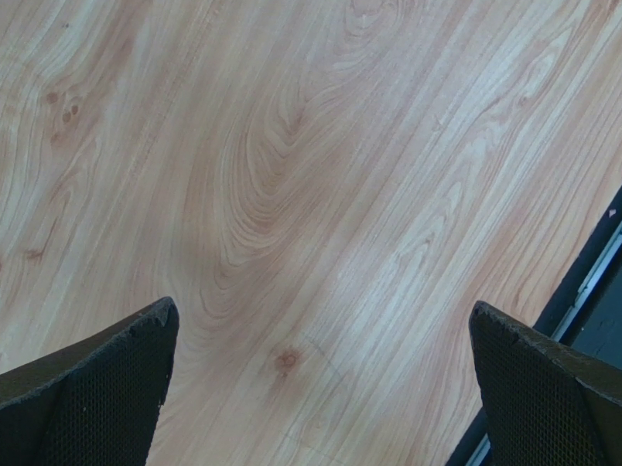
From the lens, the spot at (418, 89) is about 255 millimeters away.
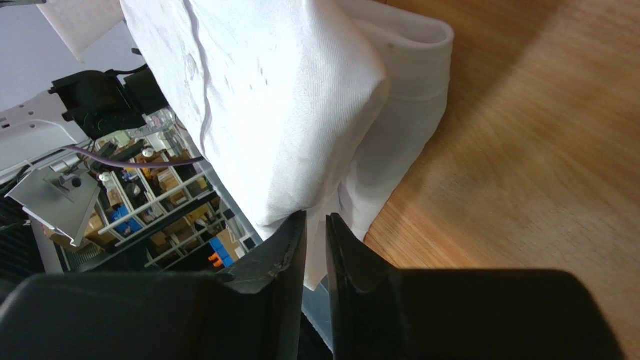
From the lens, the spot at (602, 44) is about 64 millimeters away.
